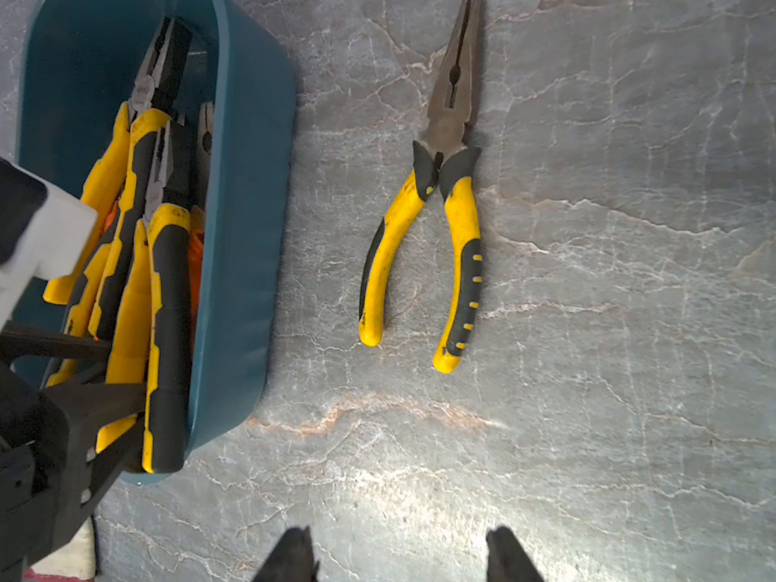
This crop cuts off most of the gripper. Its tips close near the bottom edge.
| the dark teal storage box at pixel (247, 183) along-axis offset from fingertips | 16.5 cm. |
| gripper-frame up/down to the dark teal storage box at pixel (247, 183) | 3.3 cm up. |
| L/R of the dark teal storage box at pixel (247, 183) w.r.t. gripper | Left. |
